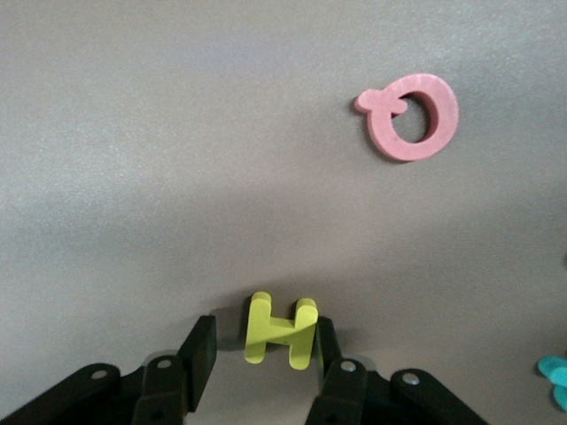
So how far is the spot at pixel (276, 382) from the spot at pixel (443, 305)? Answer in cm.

Somewhere around 8.4 cm.

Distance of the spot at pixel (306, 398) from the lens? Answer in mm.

I'd say 163 mm.

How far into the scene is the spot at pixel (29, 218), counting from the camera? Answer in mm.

About 149 mm from the camera.

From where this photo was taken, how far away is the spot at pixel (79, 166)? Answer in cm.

I'd say 14.3 cm.

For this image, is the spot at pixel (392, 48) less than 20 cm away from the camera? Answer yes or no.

yes

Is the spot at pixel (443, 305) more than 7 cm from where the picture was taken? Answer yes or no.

yes

